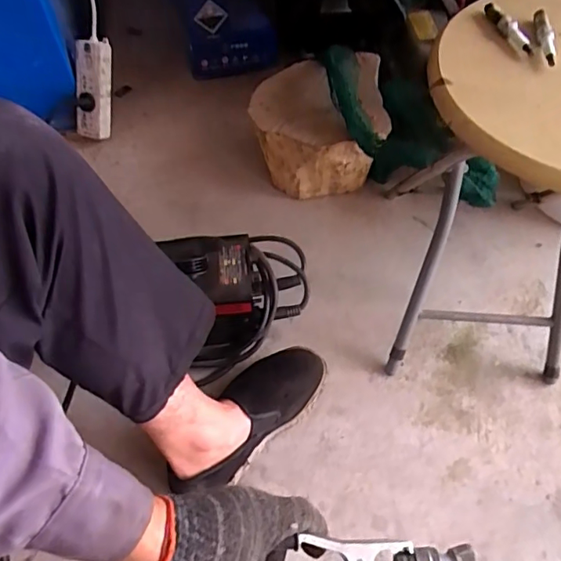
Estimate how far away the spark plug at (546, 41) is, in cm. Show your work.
Endpoints: (542, 8), (550, 66)
Actual span ≈ 5.5 cm
Apparent span = √((550 - 542)² + (66 - 8)²) = 59 px
Focal length ≈ 520 px
Depth = focal length × actual span / apparent span = 520 × 5.5 / 59 = 48.5 cm
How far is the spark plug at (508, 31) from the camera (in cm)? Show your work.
Endpoints: (487, 3), (532, 54)
Actual span ≈ 6.4 cm
Apparent span = √((532 - 487)² + (54 - 3)²) = 68 px
Depth = focal length × actual span / apparent span = 520 × 6.4 / 68 = 48.9 cm
